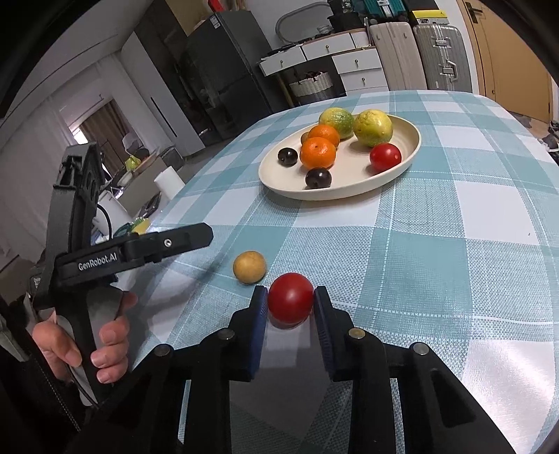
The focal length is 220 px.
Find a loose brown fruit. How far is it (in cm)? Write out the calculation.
Location: (249, 267)
Edges: (232, 267), (267, 267)
Span in pixels = 267 - 232 = 35 px
Physical span ≈ 2.7 cm
Distance = focal length * physical span / span in pixels = 220 * 2.7 / 35 = 17.0 cm
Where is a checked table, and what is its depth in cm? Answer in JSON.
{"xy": [454, 227], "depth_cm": 12.8}
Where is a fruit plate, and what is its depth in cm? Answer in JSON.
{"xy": [349, 190], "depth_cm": 17.0}
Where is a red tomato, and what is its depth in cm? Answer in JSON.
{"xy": [290, 297], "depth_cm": 11.8}
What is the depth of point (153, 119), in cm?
245.1
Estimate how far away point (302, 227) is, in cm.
19.5
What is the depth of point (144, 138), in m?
2.456
